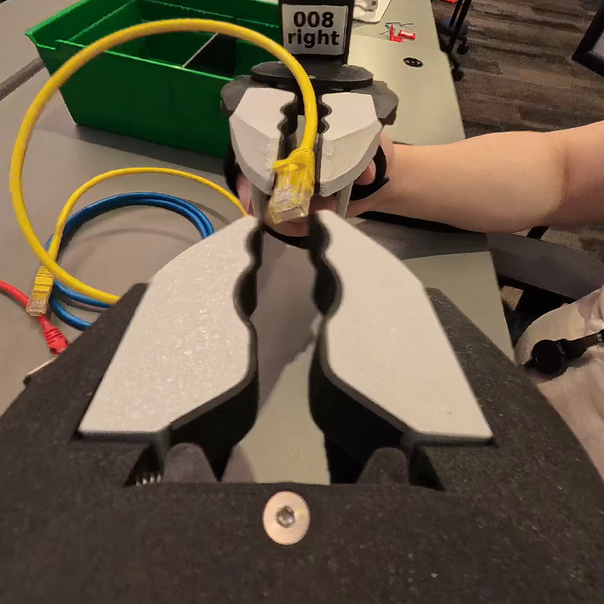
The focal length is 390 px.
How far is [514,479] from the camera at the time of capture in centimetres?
6.3

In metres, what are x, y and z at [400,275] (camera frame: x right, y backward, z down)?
(0.025, -0.099, -0.007)

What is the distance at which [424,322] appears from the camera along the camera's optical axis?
87 mm

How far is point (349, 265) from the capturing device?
0.102 m

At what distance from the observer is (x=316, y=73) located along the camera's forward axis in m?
0.207

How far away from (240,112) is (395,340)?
132mm

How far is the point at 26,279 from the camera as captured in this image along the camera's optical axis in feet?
1.006

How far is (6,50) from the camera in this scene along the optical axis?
1.594 ft

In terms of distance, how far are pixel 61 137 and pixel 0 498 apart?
1.517 ft

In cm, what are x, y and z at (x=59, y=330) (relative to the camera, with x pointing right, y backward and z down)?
(-17.1, -27.5, 1.8)

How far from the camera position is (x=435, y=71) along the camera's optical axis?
0.605m

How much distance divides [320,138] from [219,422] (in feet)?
0.382

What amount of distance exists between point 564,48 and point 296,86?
11.181 feet

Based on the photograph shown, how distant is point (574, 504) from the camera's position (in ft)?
0.200

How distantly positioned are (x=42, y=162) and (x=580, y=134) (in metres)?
0.540

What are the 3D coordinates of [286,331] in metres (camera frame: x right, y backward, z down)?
(-0.013, -0.314, 0.021)

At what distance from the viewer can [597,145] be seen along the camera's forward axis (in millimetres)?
354
